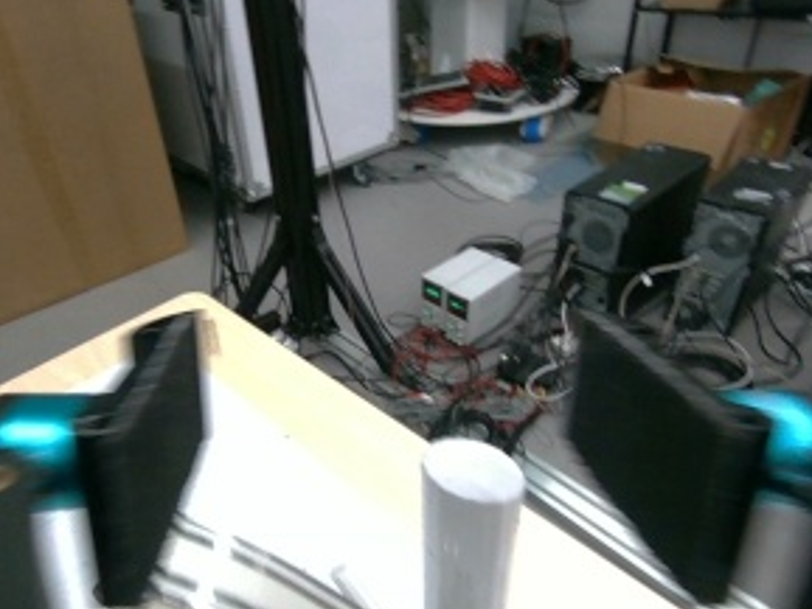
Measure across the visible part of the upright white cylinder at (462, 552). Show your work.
True size ≈ 1.7 cm
Endpoints: (422, 552), (512, 552)
Size in pixels = 512 − 422 = 90 px
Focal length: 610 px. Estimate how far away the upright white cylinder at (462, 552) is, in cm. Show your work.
Depth = focal length × true size ÷ size in pixels = 610 × 1.7 ÷ 90 = 11.5 cm
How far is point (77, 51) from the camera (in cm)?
162.6
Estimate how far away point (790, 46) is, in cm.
240.7
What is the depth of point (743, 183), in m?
1.41
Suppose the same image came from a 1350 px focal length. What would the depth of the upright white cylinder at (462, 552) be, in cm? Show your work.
Depth = focal length × true size ÷ size in pixels = 1350 × 1.7 ÷ 90 = 25.5 cm
